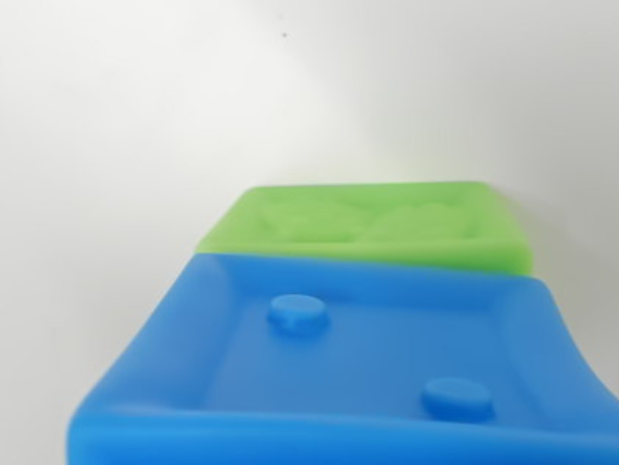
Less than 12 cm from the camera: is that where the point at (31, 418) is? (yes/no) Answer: no
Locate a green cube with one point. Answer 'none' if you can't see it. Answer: (372, 227)
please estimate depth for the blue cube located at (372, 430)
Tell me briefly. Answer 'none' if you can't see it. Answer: Depth: 6.8 cm.
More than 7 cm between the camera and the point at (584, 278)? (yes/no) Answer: yes
